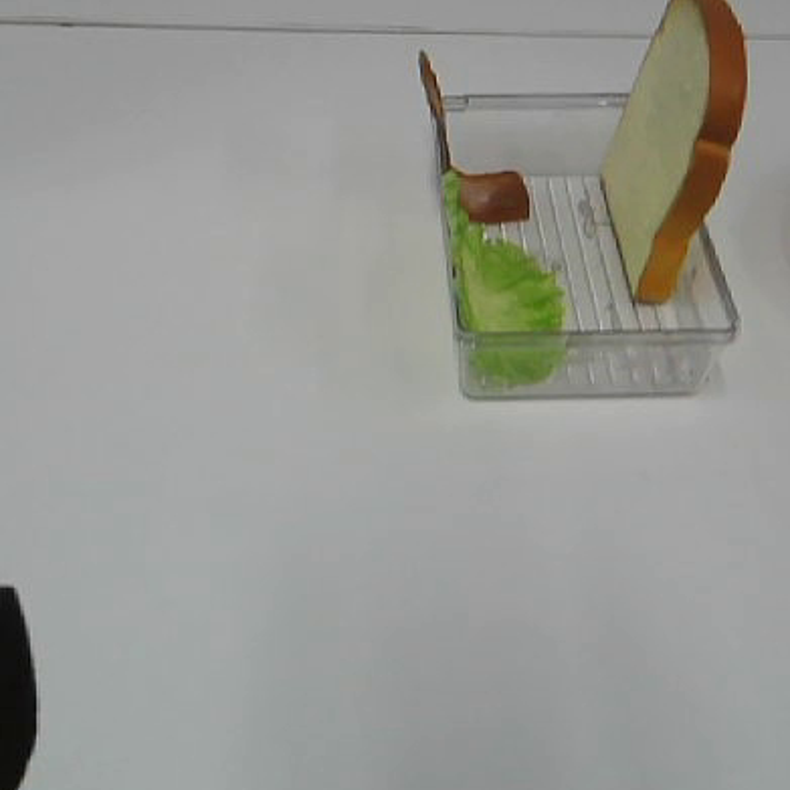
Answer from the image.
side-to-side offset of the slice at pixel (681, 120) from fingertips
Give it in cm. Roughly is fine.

I'd say 13 cm right.

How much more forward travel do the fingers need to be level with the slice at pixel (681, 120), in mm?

The slice at pixel (681, 120) is 392 mm ahead.

